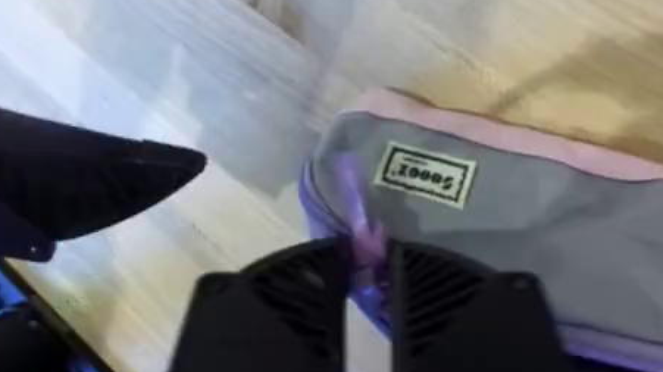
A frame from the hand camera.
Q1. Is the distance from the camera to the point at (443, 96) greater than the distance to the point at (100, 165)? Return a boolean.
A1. True

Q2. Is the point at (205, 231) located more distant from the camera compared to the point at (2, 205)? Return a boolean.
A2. True

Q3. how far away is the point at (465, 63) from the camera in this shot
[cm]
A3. 26.0 cm.

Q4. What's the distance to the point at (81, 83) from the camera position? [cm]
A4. 38.2 cm.

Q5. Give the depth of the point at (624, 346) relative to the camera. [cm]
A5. 18.8 cm.

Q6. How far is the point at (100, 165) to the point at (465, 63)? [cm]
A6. 16.8 cm.

